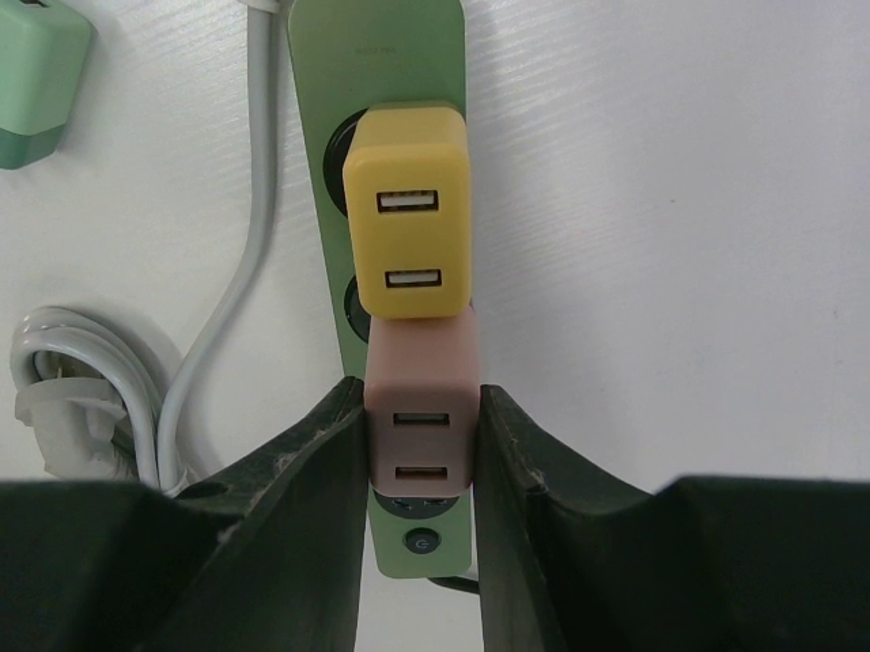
Relative to the camera, where is the green power strip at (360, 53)? Axes are x right, y up, z backward; units are centimeters.
(-1.8, 6.8, -13.4)
